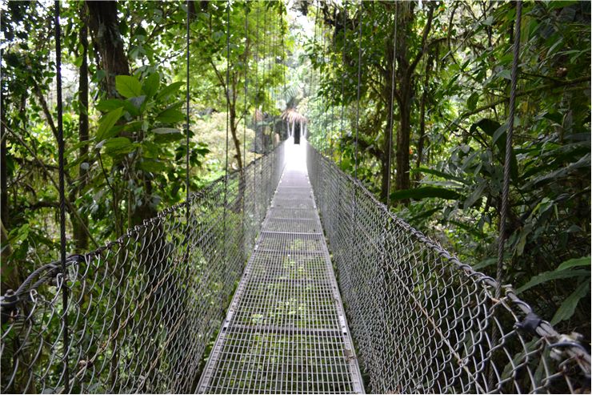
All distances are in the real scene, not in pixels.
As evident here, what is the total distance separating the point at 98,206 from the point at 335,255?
161cm

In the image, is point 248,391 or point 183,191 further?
point 183,191

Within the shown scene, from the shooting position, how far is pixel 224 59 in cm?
521

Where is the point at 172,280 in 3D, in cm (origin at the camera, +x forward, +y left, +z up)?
(132, 39, -26)

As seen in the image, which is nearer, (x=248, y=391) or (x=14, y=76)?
(x=248, y=391)

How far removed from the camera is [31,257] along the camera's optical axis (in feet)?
6.70

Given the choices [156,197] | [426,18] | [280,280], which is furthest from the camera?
[426,18]

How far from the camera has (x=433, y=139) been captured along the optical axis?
1585 mm

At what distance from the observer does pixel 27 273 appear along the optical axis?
72.2 inches

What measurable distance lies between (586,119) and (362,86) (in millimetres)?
2723

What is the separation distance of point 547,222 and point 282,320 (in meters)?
1.31

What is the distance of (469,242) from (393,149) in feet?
9.01

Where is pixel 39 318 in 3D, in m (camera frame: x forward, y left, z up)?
(1.88, 1.15, -0.54)

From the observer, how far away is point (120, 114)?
49.4 inches

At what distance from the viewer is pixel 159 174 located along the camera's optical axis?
2.11m

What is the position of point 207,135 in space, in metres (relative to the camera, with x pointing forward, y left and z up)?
(7.84, 1.66, 1.17)

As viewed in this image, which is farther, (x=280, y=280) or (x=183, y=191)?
(x=280, y=280)

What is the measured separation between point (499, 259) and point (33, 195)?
2.84 metres

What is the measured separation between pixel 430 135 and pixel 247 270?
1.40m

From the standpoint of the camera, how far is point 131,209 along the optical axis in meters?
1.81

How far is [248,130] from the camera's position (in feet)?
30.3

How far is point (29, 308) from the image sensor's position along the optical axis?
1.62m

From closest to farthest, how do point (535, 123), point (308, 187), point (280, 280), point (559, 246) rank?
point (559, 246), point (535, 123), point (280, 280), point (308, 187)
